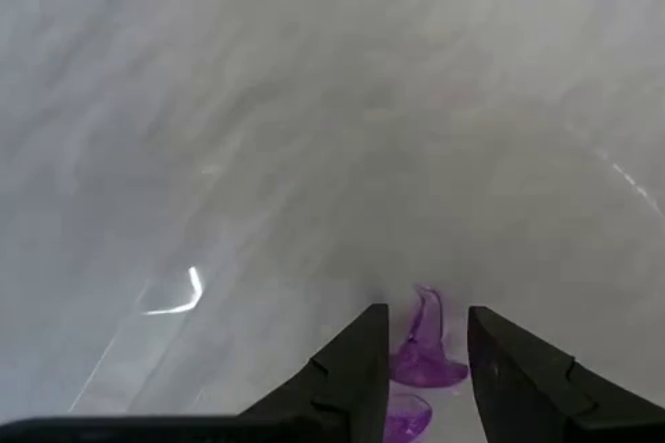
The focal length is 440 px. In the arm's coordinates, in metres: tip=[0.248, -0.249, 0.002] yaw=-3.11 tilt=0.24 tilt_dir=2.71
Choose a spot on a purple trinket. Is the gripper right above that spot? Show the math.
Purple trinket: at (427, 359)
Going straight down, the gripper lands at: (424, 313)
Offset right in the picture: about 0.000 m
Offset up in the picture: about -0.013 m
Picture right, in the arm's axes = (cos(yaw), sin(yaw)) = (cos(-3.11), sin(-3.11)) = (-1.000, -0.032)
Picture up, in the arm's axes = (-sin(yaw), cos(yaw)) = (0.032, -1.000)
Move = offset right * picture right + offset up * picture up = 0.000 * (-1.000, -0.032) + (-0.013) * (0.032, -1.000) = (0.000, 0.013) m
Target = tip + move = (0.248, -0.249) + (0.000, 0.013) = (0.248, -0.236) m
Distance to move = sqrt(0.000^2 + 0.013^2) = 0.013 m
Lined up (within 0.02 m)? 0.013 < 0.02, so yes
